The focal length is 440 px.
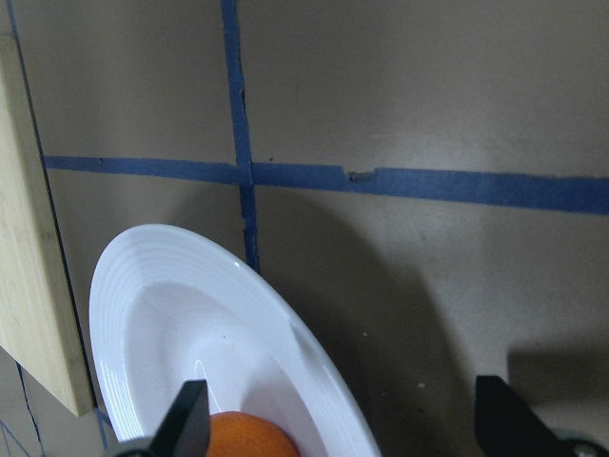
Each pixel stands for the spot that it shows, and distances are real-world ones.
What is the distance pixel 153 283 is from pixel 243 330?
0.049 metres

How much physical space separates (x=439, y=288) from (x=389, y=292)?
0.020 metres

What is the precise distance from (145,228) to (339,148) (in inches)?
3.80

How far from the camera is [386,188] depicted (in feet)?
0.501

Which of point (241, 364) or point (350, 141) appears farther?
point (241, 364)

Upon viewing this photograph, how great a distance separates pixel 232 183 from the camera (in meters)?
0.203

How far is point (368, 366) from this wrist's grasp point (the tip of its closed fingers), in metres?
0.022

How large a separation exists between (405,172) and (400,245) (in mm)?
26

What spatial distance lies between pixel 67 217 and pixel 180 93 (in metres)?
0.186

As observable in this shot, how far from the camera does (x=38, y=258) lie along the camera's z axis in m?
0.362

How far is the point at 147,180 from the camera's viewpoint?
251 millimetres

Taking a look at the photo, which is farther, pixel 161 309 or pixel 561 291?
pixel 161 309

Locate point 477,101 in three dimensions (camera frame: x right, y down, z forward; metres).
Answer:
(0.048, -0.036, 0.127)

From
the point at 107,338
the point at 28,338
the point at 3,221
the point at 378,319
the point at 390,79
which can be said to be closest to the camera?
the point at 390,79

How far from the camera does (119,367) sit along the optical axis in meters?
0.267

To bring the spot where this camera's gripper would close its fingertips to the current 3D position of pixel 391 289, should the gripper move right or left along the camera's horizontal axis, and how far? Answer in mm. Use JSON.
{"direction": "right", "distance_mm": 19}

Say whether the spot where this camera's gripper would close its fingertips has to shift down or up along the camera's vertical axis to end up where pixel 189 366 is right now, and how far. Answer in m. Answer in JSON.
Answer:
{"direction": "down", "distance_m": 0.023}

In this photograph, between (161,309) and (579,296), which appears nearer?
(579,296)

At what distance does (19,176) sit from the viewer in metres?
0.346

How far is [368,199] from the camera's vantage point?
158 mm

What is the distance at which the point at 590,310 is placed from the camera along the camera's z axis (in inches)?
4.78

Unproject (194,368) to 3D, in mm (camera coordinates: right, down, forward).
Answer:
(-67, 84, 257)

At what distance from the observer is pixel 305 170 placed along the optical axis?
0.173 meters

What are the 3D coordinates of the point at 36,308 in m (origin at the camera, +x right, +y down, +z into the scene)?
(-0.248, 0.076, 0.398)

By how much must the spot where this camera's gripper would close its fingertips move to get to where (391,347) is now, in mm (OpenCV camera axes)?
(20, -13, 8)

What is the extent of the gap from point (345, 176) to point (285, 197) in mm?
32

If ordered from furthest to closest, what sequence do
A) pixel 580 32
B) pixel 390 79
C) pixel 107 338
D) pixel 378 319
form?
pixel 107 338 > pixel 378 319 > pixel 390 79 > pixel 580 32
